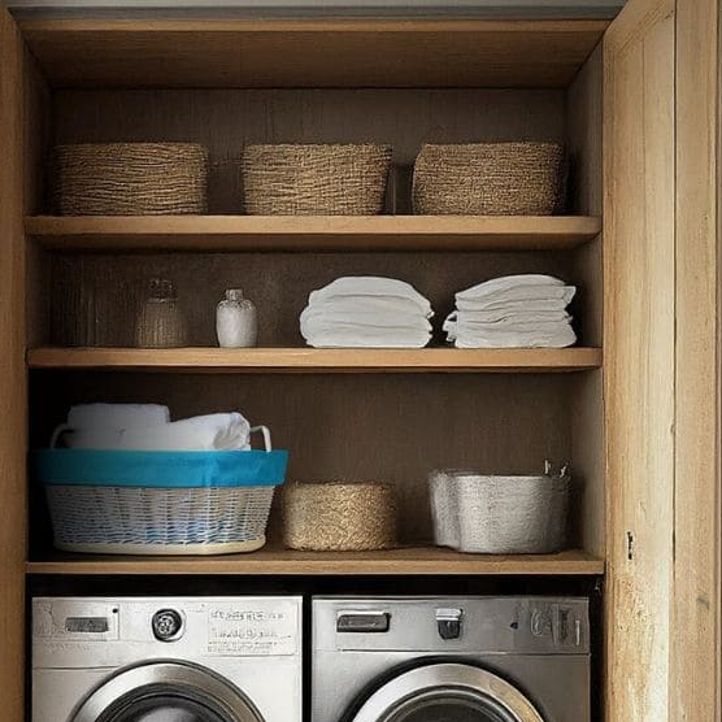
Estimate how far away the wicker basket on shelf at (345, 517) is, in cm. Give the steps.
Endpoints: (280, 516), (396, 516)
Physical span: about 27.8 cm
Apparent span = 396 - 280 = 116 px
Focal length: about 1360 px
Distance = focal length * physical span / apparent span = 1360 * 27.8 / 116 = 325.9 cm
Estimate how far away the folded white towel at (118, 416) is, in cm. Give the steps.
Endpoints: (67, 415), (170, 415)
Physical span: about 24.8 cm
Apparent span = 170 - 67 = 103 px
Distance = focal length * physical span / apparent span = 1360 * 24.8 / 103 = 327.5 cm
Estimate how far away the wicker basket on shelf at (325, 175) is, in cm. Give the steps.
Endpoints: (241, 179), (388, 179)
Physical span: about 34.8 cm
Apparent span = 388 - 241 = 147 px
Distance = focal length * physical span / apparent span = 1360 * 34.8 / 147 = 322.0 cm
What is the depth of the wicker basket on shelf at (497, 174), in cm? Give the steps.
Endpoints: (411, 179), (564, 179)
Physical span: about 36.5 cm
Apparent span = 564 - 411 = 153 px
Distance = focal length * physical span / apparent span = 1360 * 36.5 / 153 = 324.4 cm
